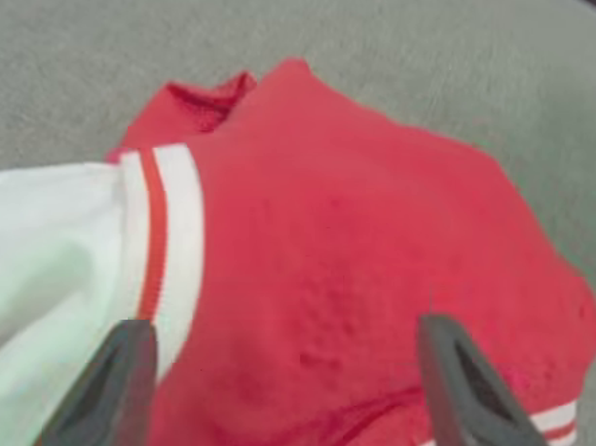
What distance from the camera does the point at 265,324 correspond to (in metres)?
0.158

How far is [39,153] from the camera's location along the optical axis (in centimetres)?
24.5

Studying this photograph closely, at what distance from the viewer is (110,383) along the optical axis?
9.1 cm

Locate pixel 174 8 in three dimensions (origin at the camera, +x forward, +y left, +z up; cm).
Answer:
(31.7, 5.9, 10.2)

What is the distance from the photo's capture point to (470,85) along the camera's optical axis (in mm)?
334

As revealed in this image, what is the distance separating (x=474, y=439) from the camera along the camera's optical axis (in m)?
0.079

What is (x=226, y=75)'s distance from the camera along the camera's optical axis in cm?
29.4

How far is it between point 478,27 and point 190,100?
18.4cm

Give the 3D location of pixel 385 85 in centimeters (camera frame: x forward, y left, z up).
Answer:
(31.6, -4.1, 6.5)

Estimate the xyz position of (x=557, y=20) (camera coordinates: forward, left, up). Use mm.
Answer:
(391, -151, 118)

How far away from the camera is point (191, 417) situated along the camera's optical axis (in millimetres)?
154

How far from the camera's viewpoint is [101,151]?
25.1 centimetres

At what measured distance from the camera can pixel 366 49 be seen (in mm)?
331
